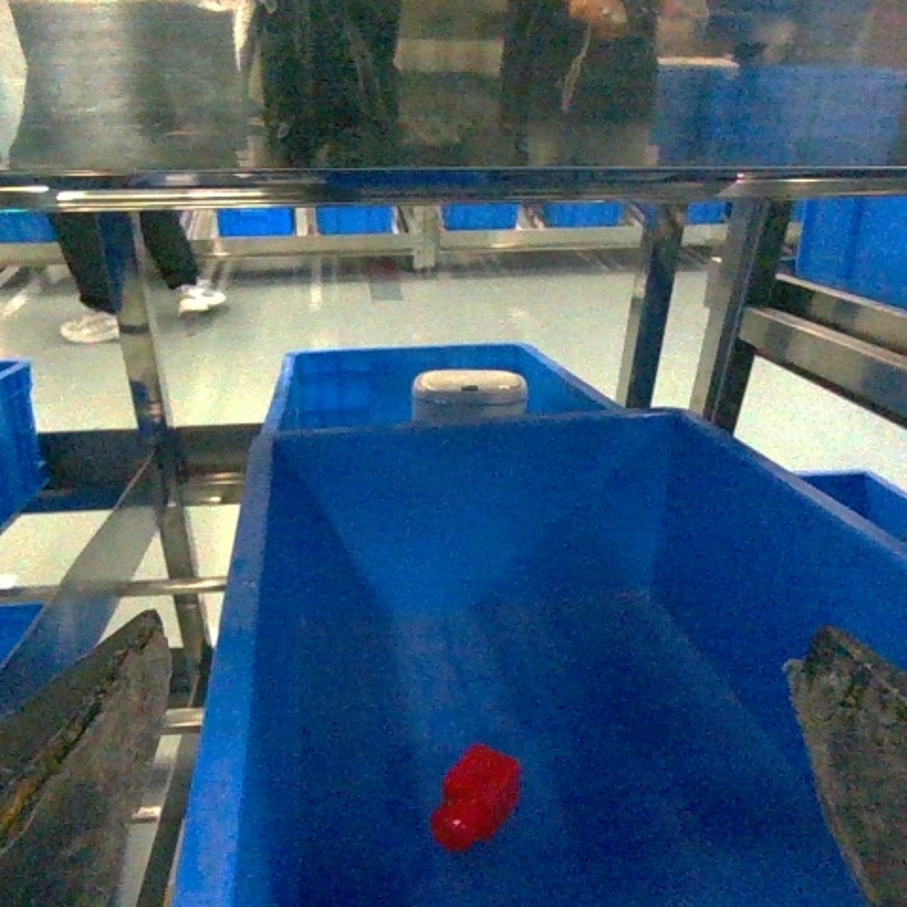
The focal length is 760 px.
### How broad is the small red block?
4.3 cm

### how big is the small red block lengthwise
6.0 cm

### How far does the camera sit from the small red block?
42.2 cm

